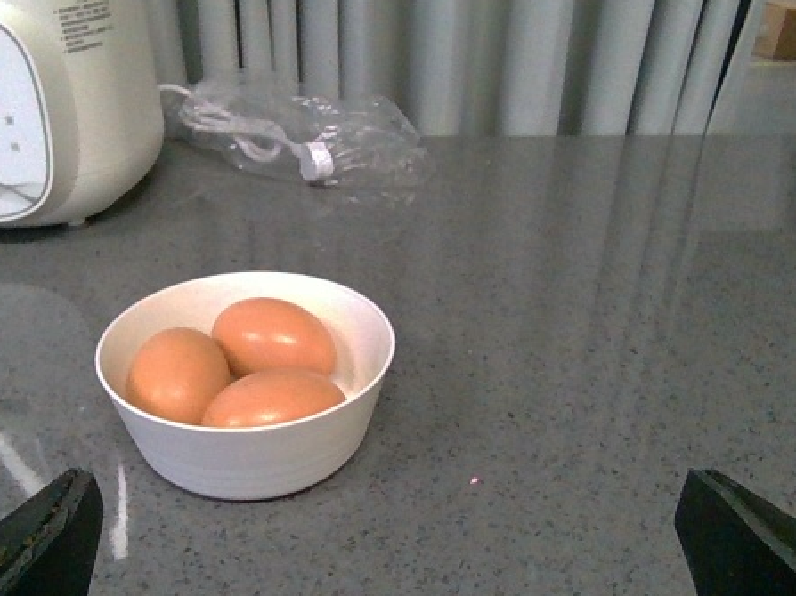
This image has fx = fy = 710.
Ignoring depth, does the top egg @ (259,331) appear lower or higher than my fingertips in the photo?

Higher

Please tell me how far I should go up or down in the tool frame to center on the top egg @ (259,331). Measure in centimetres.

8.2 cm down

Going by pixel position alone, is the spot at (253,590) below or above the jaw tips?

Below

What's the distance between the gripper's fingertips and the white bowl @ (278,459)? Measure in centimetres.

Roughly 15.2 cm

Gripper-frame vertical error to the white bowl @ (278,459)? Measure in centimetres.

9.4 cm down

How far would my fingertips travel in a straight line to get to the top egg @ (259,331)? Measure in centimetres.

Roughly 20.5 cm

